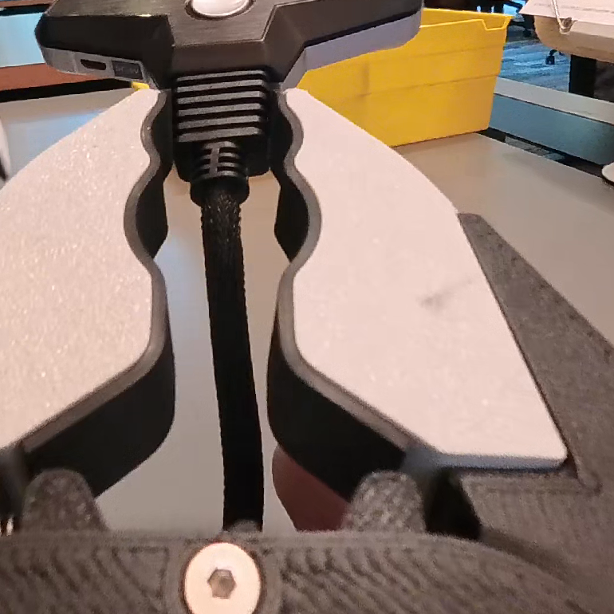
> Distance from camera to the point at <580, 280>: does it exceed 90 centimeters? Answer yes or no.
No.
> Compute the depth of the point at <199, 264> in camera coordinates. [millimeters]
368 millimeters.
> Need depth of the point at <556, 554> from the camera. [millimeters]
About 67 millimeters.
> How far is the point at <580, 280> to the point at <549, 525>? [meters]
0.306 meters
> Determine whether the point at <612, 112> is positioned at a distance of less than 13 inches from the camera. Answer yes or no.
No.
